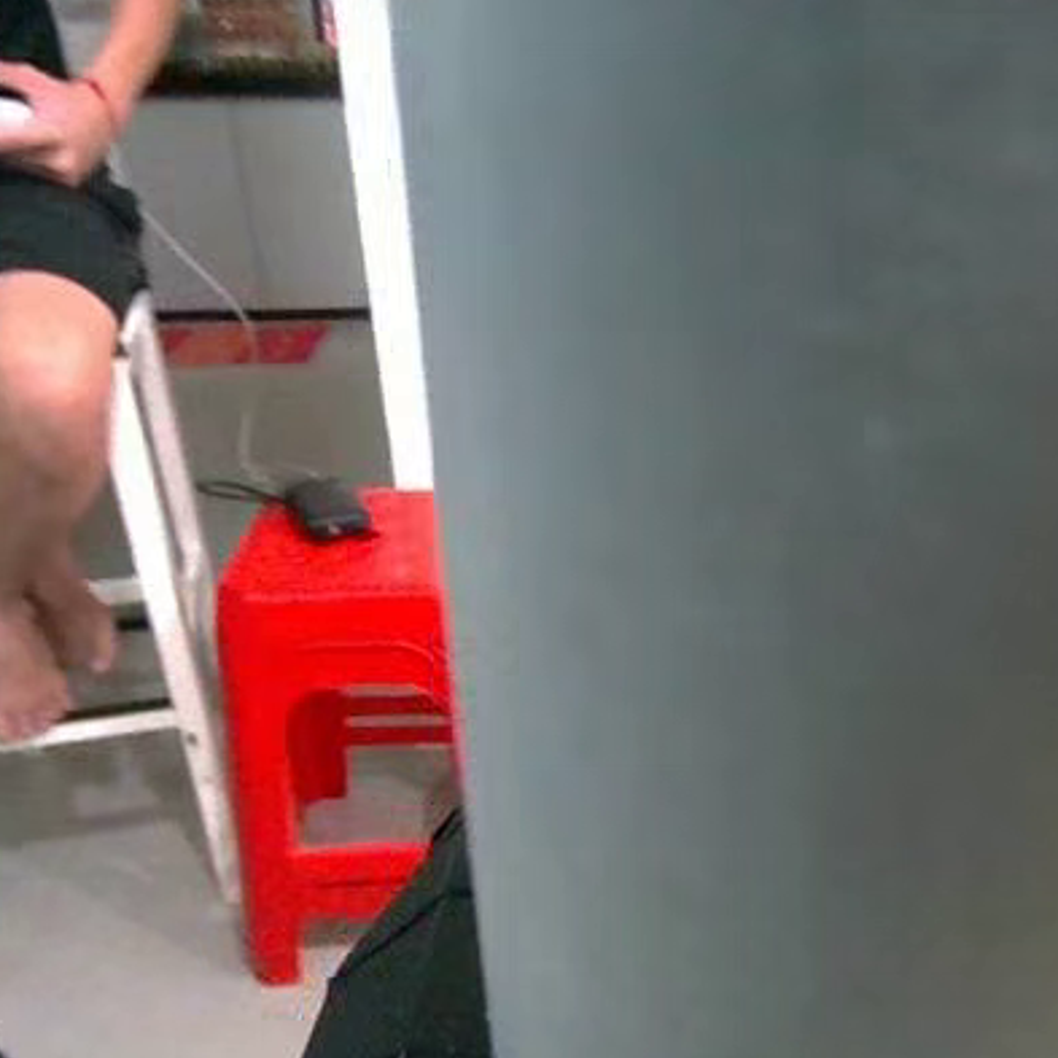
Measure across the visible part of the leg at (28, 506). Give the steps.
Real span ≈ 41.5 cm
Edges: (28, 273), (28, 738)
Span in pixels = 738 - 273 = 465 px
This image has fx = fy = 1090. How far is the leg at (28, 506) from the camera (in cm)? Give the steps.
Distance = focal length · real span / span in pixels = 1090 · 41.5 / 465 = 97.3 cm
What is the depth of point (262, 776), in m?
1.038
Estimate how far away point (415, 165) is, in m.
0.047
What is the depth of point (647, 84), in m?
0.040
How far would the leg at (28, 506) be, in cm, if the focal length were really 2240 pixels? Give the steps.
Distance = focal length · real span / span in pixels = 2240 · 41.5 / 465 = 199.9 cm
